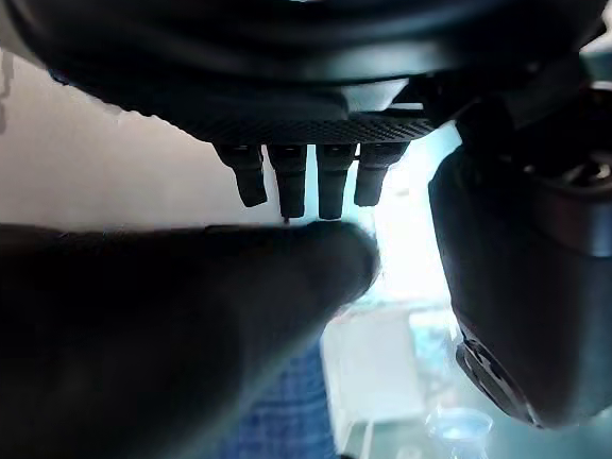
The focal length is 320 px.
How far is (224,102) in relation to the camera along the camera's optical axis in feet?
0.214

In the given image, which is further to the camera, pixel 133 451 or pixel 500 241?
pixel 133 451

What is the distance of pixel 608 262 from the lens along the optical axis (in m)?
0.051

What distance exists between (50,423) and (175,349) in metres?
0.034

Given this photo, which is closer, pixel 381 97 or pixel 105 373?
pixel 381 97

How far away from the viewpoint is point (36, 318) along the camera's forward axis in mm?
92

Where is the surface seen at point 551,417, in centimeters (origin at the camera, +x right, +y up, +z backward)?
(6.5, -4.9, -7.8)

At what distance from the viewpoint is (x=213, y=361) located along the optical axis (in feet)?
0.377

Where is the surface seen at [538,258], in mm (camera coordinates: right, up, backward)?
(45, -6, -60)

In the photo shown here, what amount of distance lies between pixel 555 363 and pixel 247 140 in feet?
0.299

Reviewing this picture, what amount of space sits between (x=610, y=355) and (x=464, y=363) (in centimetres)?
4.8

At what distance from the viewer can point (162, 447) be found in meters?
0.101

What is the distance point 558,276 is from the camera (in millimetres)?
58

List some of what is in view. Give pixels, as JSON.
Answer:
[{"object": "handle", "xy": [126, 334]}]

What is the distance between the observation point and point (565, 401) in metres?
0.072

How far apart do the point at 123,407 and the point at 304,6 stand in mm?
107

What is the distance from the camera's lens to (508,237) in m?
0.064

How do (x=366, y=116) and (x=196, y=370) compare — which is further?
(x=196, y=370)
